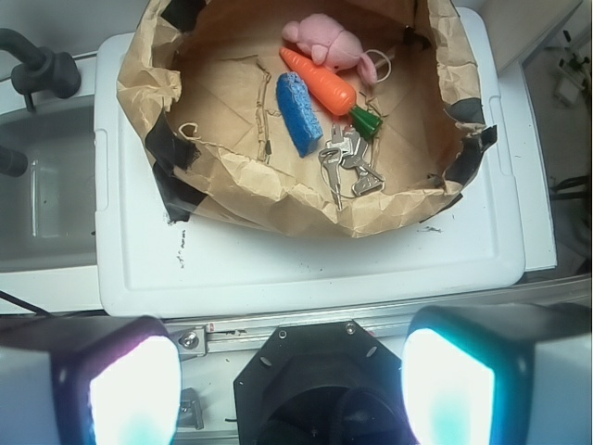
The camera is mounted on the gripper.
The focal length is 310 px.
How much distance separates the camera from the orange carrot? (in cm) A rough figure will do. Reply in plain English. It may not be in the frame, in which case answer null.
Around 29 centimetres.
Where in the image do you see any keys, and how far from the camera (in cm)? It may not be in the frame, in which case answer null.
347,160, 30 centimetres
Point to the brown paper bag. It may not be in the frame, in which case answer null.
269,189
